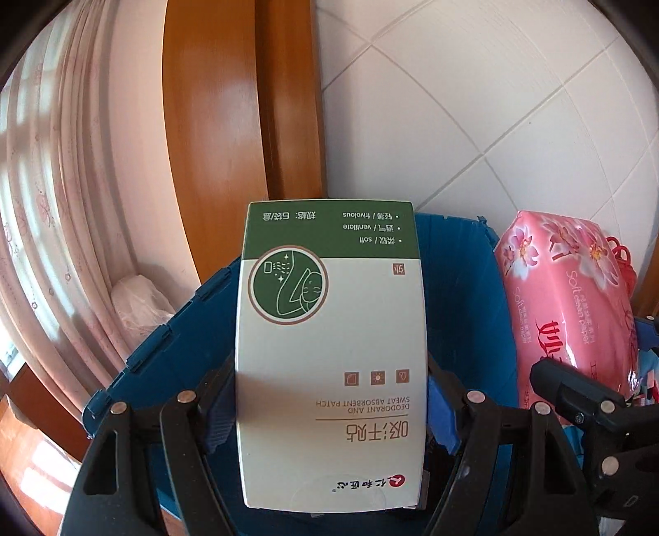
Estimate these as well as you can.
Depth estimate for point 401,69, please.
Answer: approx. 43.5 cm
Depth estimate for point 375,396, please.
Answer: approx. 8.4 cm
Depth estimate for point 417,285, please.
Answer: approx. 9.5 cm
Depth estimate for point 172,320, please.
Answer: approx. 21.3 cm
